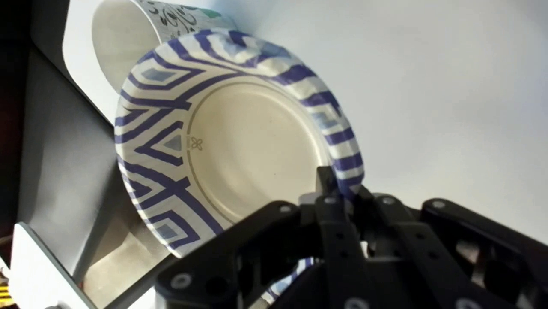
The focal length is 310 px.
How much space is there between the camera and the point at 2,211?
1.415 metres

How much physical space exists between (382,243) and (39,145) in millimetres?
1462

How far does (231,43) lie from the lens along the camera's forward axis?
131 mm

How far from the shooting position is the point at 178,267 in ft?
0.294

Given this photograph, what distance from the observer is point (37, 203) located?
138.7 centimetres

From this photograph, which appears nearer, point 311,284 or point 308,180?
point 311,284

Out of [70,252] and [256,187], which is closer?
[256,187]

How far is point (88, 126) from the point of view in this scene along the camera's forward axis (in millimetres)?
994

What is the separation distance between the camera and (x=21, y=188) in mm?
1403

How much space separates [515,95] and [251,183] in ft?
0.668

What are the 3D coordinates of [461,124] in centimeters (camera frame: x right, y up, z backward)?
(15.2, 2.5, -25.6)

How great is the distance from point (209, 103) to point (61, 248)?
1.606 m

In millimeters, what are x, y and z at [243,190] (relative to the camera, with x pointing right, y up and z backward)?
(-23, -25, -222)

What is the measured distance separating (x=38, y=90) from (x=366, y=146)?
1224 millimetres

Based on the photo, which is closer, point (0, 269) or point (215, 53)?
point (215, 53)

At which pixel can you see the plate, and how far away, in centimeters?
[257,137], 20.7 centimeters

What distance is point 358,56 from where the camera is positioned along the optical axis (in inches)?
10.87

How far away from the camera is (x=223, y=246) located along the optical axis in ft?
0.323
